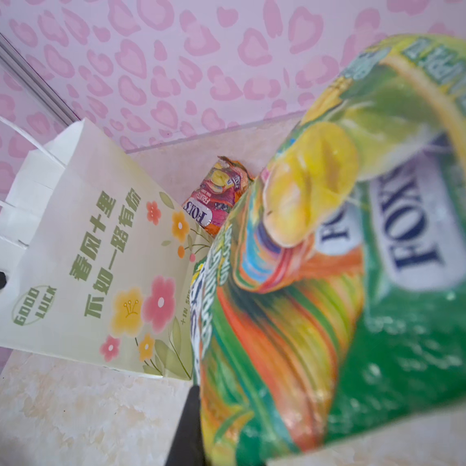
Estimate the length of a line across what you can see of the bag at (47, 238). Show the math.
Physical size ~ 20.6 cm
Endpoints: (29, 351), (66, 129)
Size in the image = sqrt((66 - 29)**2 + (351 - 129)**2) = 225 px
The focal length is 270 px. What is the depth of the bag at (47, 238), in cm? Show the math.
Distance = focal length * physical size / size in the image = 270 * 20.6 / 225 = 24.7 cm
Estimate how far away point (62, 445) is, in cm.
43.9
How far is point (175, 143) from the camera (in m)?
0.741
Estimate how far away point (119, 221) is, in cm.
29.6
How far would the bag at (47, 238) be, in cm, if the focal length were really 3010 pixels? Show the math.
Distance = focal length * physical size / size in the image = 3010 * 20.6 / 225 = 275.6 cm
